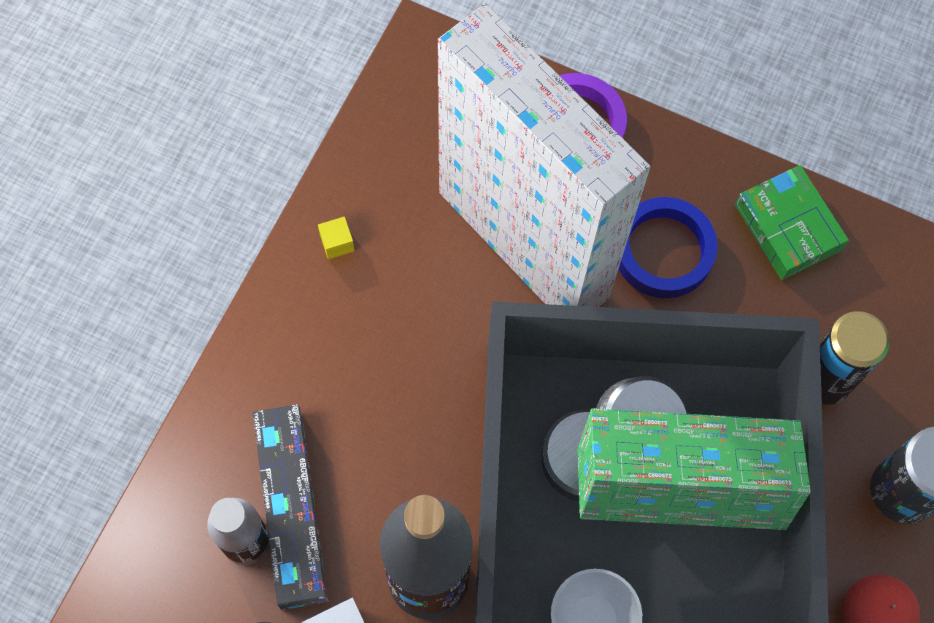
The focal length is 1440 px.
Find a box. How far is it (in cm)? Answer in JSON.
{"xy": [791, 222], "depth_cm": 145.2}
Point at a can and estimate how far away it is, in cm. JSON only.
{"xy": [850, 354], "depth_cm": 129.7}
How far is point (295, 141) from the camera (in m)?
2.346
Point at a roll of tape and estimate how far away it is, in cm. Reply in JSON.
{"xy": [695, 225], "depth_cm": 146.3}
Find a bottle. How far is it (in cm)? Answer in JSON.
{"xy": [238, 531], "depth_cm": 125.8}
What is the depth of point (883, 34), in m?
2.427
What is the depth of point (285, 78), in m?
2.384
